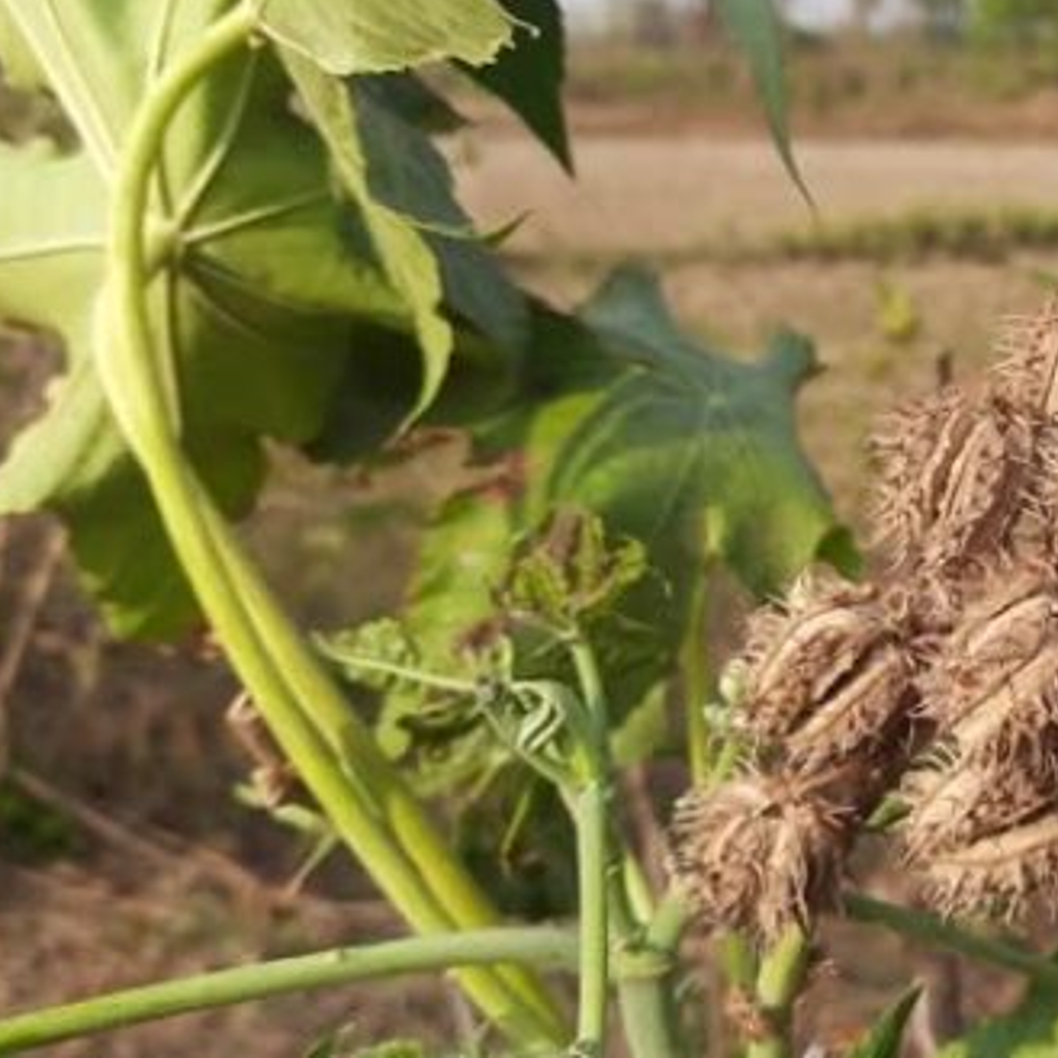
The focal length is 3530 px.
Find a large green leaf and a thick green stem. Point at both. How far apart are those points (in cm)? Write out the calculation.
Large green leaf: at (644, 474), depth ~ 55.9 cm
Thick green stem: at (249, 599), depth ~ 49.0 cm
Gap across the image ~ 5.2 cm
Depth gap = 55.9 - 49.0 = 6.9 cm
Straight-line distance = sqrt(gap across the image**2 + depth gap**2) = sqrt(5.2**2 + 6.9**2) = 8.6 cm
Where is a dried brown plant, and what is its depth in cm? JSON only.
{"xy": [1056, 554], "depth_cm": 38.8}
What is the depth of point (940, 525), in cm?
39.1
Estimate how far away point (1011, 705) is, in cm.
37.5
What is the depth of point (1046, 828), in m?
0.39
